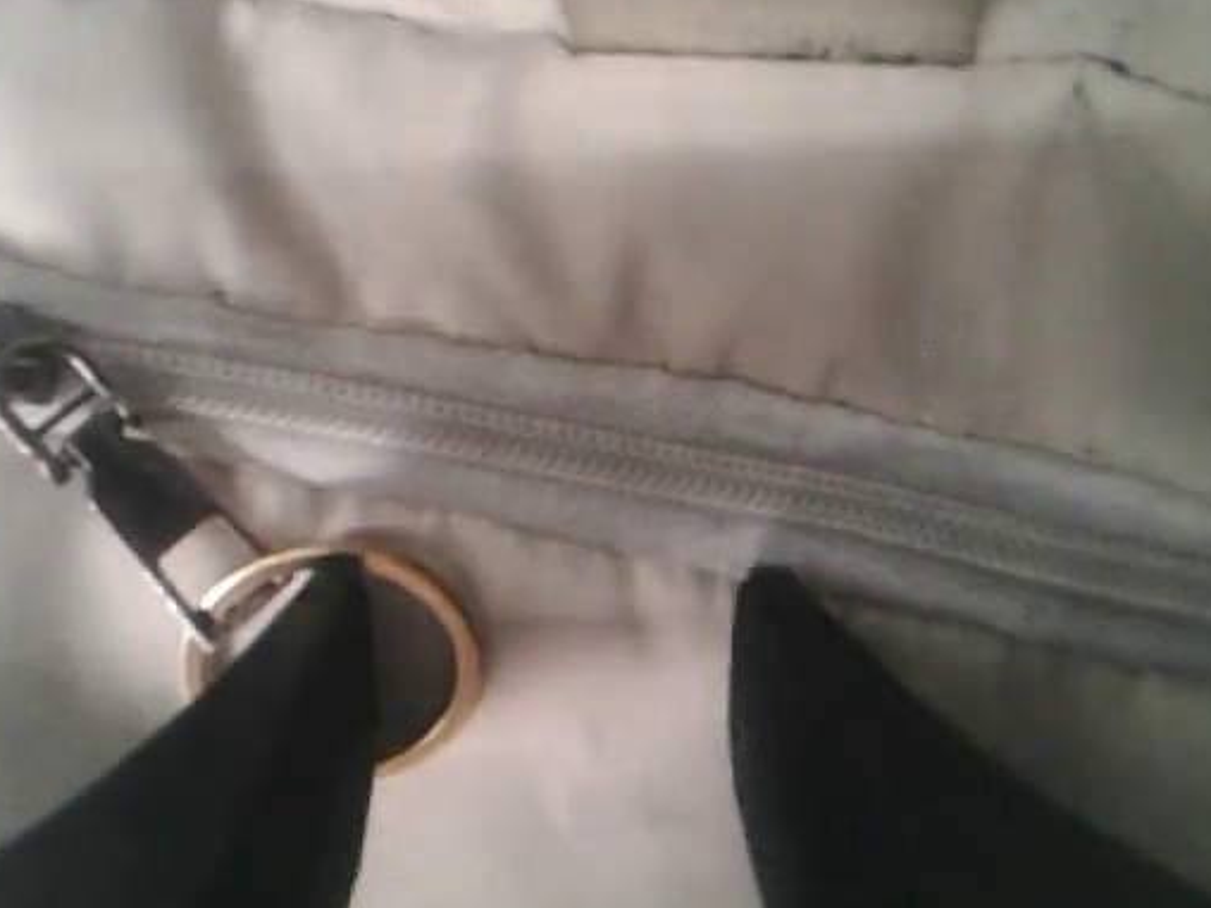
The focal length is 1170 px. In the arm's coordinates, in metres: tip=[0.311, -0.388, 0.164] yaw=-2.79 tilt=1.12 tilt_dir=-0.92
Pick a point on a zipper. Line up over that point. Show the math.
Zipper: pixel (468, 413)
Spot straight below the gripper: (552, 655)
Error right in the picture: about 0.005 m (as if seen from straight overhead; perspective puts the point's pixel left of the landing spot)
Error up in the picture: about 0.013 m
Picture right, in the arm's axes = (cos(yaw), sin(yaw)) = (cos(-2.79), sin(-2.79)) = (-0.939, -0.344)
Picture up, in the arm's axes = (-sin(yaw), cos(yaw)) = (0.344, -0.939)
Move = error right * picture right + error up * picture up = 0.005 * (-0.939, -0.344) + 0.013 * (0.344, -0.939) = (0.000, -0.014) m
Target = tip + move = (0.311, -0.388) + (0.000, -0.014) = (0.311, -0.402) m
Length of the move = sqrt(0.000^2 + (-0.014)^2) = 0.014 m
Lined up before the move (within 0.02 m)? 0.014 < 0.02, so yes
